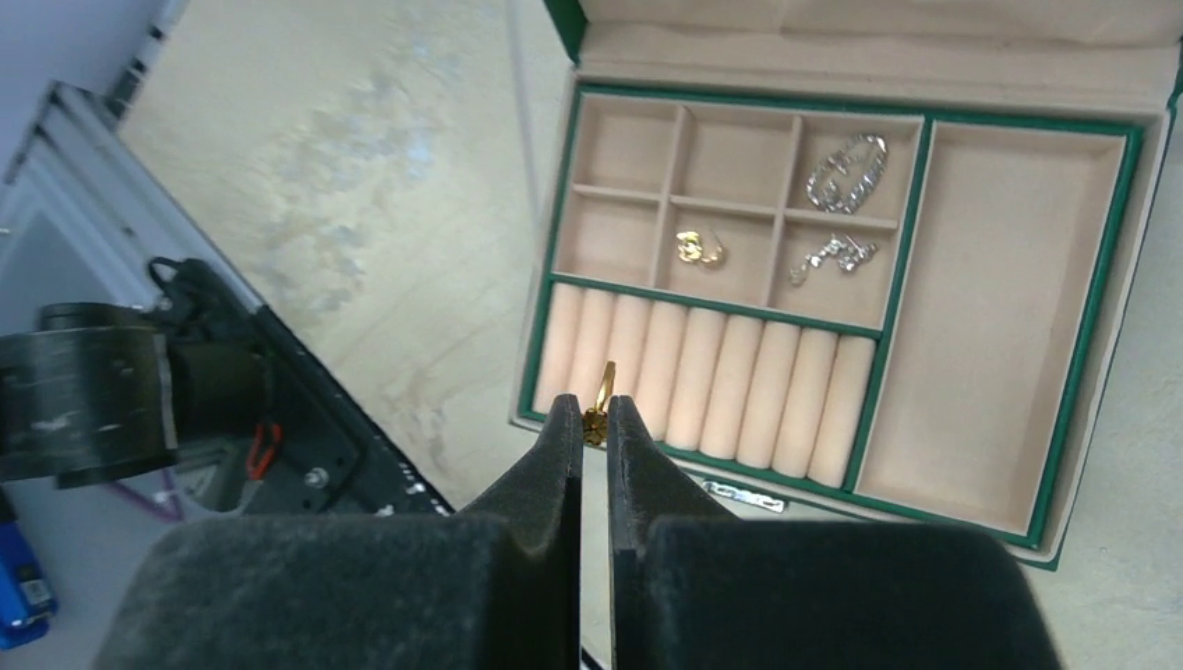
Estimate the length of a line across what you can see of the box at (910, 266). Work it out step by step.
Actual size ≈ 22.3 cm
Edges: (547, 233), (1129, 286)
Size in the image = √((1129 - 547)² + (286 - 233)²) = 584 px
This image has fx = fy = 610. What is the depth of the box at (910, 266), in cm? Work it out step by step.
Depth = focal length × actual size / size in the image = 610 × 22.3 / 584 = 23.3 cm
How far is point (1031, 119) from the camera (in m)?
0.22
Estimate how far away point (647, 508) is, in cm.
7.9
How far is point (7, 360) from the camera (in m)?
0.27
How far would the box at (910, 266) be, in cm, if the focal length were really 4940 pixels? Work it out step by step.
Depth = focal length × actual size / size in the image = 4940 × 22.3 / 584 = 188.6 cm
